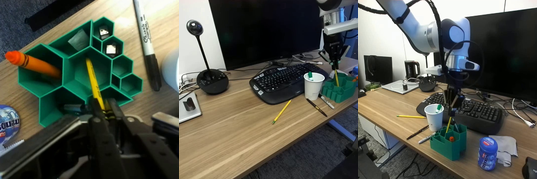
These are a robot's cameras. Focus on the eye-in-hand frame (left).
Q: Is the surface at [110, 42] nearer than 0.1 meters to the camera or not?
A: nope
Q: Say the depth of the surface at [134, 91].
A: Close to 0.278 meters.
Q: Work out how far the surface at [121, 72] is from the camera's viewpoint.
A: About 0.284 meters.
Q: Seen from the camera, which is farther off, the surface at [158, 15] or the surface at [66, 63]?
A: The surface at [158, 15], it's more distant.
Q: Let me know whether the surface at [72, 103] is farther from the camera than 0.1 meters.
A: yep
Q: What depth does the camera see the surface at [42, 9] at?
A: I'd say 0.990 meters.
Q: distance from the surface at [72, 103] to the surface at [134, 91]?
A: Best guess: 0.088 meters.
